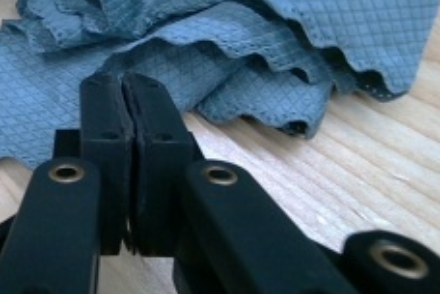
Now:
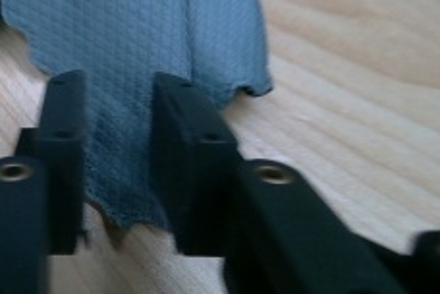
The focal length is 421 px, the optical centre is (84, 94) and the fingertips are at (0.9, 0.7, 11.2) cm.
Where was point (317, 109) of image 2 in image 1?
[415, 166]
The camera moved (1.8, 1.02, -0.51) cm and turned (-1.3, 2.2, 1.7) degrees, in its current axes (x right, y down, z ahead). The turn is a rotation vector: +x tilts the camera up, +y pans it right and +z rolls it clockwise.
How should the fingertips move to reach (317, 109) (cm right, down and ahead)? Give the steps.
Match in image 1: (415, 166)
Lens distortion: small
Corrected for the turn = (415, 166) rotated by (1.3, -2.2, -1.7) degrees = (390, 145)
Shift in x = 390 - 317 = 73 px
Pixels from centre = 390 - 84 = 306 px
Depth = (focal length · move right - pixels from centre · move ahead) / shift = (421 · 1.8 - 306 · (-0.51)) / 73 = (757.8 - (-156.06)) / 73 = 913.86 / 73 = 12.5 cm
Right of the camera = (x - centre x) · depth / focal length = (317 - 84) · 12.5 / 421 = 6.9 cm
Down from the camera = (y - centre y) · depth / focal length = (109 - 94) · 12.5 / 421 = 0.4 cm
From the fingertips = (right, down, depth) - fingertips = (6.9, 0.4, 12.5) - (0.9, 0.7, 11.2) = (6.0, -0.3, 1.3) cm
Between the fingers? no
